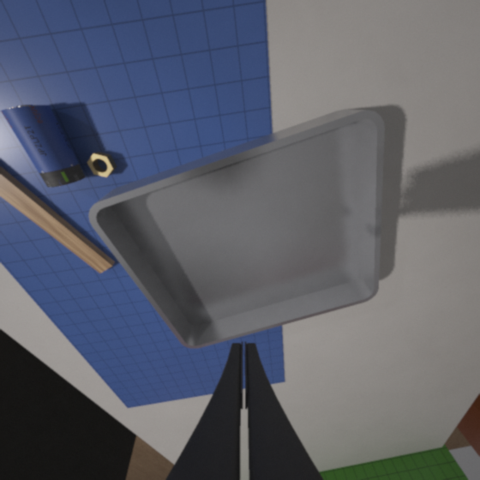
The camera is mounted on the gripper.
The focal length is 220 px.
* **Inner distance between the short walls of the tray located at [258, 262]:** 215 mm
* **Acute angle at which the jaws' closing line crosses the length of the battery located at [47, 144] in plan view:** 82 degrees
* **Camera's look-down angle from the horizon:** 59 degrees
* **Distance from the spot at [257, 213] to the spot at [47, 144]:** 163 mm
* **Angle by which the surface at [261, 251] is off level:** 0 degrees
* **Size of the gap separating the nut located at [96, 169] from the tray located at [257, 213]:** 11 mm
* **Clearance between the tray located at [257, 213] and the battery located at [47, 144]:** 18 mm
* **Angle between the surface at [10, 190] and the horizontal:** 0 degrees
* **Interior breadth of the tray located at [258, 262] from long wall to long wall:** 181 mm
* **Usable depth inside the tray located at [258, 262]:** 28 mm
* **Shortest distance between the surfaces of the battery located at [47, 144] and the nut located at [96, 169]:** 6 mm
